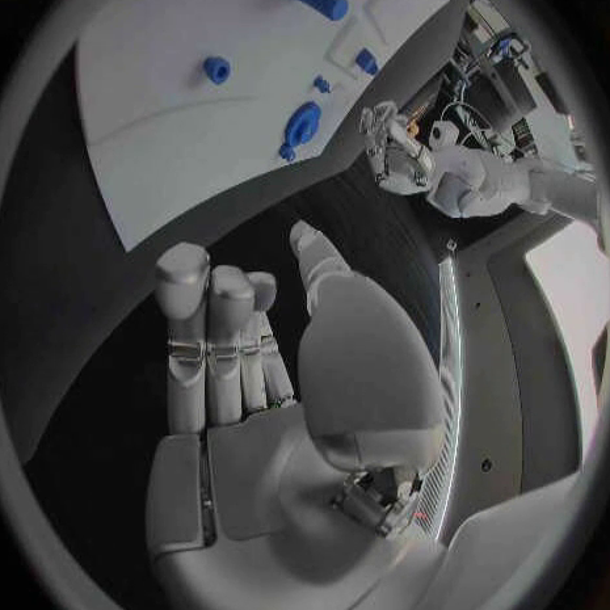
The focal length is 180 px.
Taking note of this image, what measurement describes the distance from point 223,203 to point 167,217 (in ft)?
0.38

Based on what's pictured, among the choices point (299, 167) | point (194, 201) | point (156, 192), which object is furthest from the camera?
point (299, 167)

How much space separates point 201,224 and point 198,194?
0.08 meters

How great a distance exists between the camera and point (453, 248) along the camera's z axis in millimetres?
2600

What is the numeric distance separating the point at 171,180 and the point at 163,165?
21 millimetres

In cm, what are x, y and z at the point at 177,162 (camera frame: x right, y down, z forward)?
(-11.1, -10.1, 11.1)

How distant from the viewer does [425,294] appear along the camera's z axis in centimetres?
194.5

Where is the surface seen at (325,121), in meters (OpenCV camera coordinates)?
(0.039, -0.255, 0.242)

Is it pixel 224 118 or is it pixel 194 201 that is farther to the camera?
pixel 194 201

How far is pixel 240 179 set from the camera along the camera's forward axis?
0.21 meters

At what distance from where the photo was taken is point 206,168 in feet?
0.48

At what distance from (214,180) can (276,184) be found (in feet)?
0.62

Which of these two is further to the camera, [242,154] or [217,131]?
[242,154]

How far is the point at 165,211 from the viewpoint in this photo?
14.0cm

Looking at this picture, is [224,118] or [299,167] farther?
[299,167]

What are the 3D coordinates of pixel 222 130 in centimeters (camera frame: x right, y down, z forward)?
(-7.7, -13.3, 12.4)

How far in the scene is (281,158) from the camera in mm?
245

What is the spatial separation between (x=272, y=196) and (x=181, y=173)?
0.25m

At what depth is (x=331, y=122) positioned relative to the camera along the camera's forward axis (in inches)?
10.20

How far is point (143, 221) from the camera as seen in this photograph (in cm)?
11.8

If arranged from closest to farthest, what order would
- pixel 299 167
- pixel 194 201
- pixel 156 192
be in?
1. pixel 156 192
2. pixel 194 201
3. pixel 299 167

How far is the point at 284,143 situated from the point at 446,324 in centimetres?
286.3

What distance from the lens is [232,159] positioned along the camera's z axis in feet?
0.55
